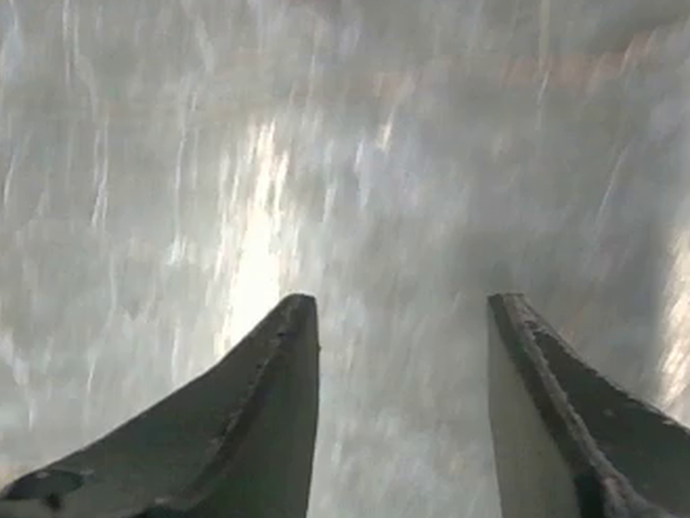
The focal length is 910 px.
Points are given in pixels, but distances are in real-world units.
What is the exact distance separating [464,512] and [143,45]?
127 mm

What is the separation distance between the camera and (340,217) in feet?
0.656

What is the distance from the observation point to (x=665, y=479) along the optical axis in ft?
0.241

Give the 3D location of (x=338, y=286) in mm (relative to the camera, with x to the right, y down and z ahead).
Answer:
(-1, 6, 202)

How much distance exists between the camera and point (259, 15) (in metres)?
0.200

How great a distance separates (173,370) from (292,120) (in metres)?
0.064

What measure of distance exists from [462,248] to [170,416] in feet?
0.357

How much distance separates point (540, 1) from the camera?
0.184 m

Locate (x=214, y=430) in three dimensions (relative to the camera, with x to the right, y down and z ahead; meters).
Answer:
(-0.012, 0.017, 0.090)

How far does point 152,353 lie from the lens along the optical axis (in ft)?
0.707

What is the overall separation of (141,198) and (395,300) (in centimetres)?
6.4

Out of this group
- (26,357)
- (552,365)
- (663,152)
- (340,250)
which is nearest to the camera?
(552,365)

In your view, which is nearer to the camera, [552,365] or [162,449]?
[162,449]

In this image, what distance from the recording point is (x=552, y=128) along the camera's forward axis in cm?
18.6

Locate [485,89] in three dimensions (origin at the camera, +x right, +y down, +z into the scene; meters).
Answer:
(0.030, -0.036, 0.188)

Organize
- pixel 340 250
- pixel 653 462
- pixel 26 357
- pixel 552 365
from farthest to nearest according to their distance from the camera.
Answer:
pixel 26 357 → pixel 340 250 → pixel 552 365 → pixel 653 462

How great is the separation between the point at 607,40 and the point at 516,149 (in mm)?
29

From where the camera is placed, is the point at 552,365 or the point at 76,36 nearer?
the point at 552,365

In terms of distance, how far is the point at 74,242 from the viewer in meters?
0.218

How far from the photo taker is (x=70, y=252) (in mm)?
219

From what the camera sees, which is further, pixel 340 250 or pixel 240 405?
pixel 340 250

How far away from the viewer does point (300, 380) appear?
12.5 cm

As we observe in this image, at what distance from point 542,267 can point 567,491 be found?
114 millimetres
